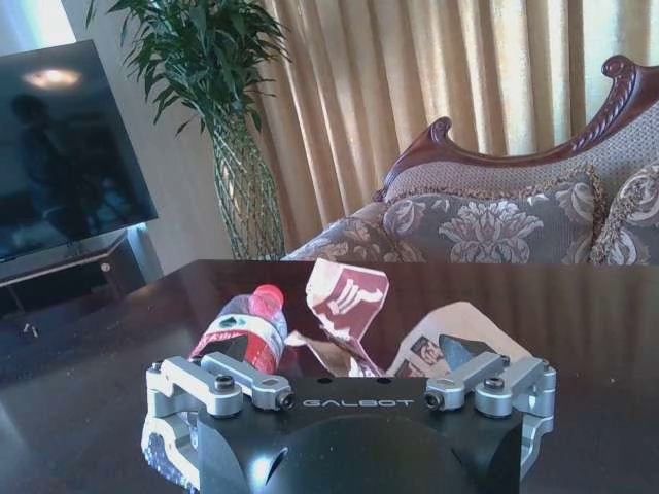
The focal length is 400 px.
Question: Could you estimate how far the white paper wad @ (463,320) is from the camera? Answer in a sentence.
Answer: From where the picture was taken, the white paper wad @ (463,320) is about 296 mm away.

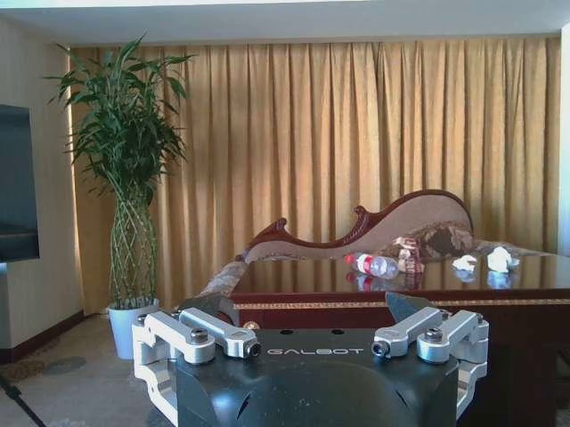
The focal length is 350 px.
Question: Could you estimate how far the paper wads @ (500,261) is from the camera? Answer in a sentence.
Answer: From where the picture was taken, the paper wads @ (500,261) is about 1075 mm away.

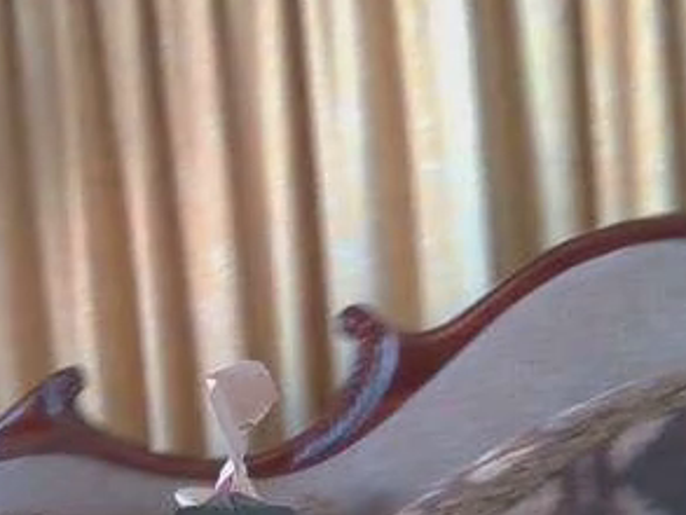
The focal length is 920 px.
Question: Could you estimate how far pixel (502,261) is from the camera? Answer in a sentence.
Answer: From where the picture was taken, pixel (502,261) is about 2071 mm away.

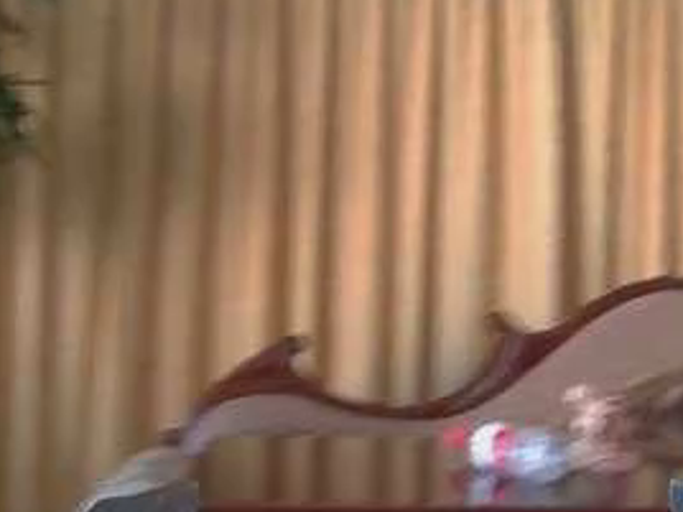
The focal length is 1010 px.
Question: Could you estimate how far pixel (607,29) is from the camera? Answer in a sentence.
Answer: From where the picture was taken, pixel (607,29) is about 3318 mm away.

